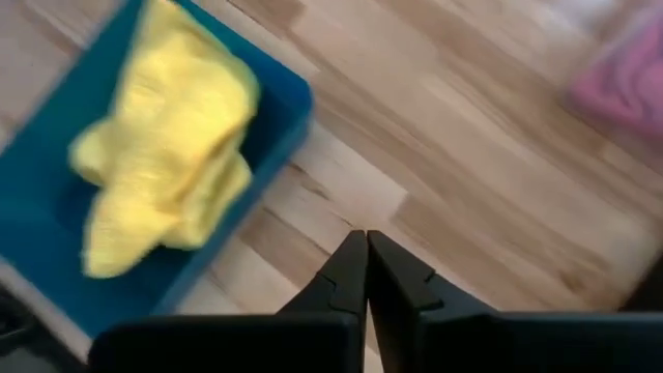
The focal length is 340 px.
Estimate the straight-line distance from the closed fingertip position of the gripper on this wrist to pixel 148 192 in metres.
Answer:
0.195

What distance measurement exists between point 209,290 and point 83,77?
8.57 inches

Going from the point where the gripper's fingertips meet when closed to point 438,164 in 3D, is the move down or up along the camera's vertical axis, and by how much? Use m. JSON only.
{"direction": "up", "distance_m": 0.041}

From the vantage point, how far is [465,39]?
0.323 metres

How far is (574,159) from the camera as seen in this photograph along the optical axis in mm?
304

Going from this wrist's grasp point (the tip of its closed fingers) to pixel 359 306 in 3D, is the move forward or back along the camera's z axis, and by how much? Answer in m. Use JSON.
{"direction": "back", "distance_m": 0.047}

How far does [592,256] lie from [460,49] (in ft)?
0.733

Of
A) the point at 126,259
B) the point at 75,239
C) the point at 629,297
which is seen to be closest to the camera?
the point at 126,259

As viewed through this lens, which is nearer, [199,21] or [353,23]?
[199,21]

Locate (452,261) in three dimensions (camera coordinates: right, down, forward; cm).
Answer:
(10.4, 6.6, 30.3)

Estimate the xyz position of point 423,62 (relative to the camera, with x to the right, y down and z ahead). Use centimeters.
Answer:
(8.3, -12.1, 32.4)

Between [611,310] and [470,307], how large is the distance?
0.324 m

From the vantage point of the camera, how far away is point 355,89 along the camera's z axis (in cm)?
32.6

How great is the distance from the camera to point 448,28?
1.067 ft

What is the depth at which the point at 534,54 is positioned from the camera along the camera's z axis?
31.6 centimetres

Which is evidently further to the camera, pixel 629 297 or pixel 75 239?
pixel 75 239

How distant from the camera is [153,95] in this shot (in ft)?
0.866

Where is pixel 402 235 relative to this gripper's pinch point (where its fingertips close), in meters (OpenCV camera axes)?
(0.049, 0.025, 0.199)

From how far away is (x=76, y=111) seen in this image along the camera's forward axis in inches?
11.74

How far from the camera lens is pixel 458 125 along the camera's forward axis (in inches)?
12.41

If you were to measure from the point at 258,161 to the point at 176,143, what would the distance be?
0.093 m

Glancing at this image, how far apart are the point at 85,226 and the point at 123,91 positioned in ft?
0.485

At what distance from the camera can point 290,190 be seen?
32.1cm

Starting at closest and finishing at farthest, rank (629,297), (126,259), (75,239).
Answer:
(126,259), (629,297), (75,239)

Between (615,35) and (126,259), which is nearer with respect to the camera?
(126,259)

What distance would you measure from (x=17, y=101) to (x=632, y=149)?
0.615 m

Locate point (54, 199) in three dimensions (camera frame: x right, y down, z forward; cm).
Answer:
(-28.3, 1.1, 33.2)
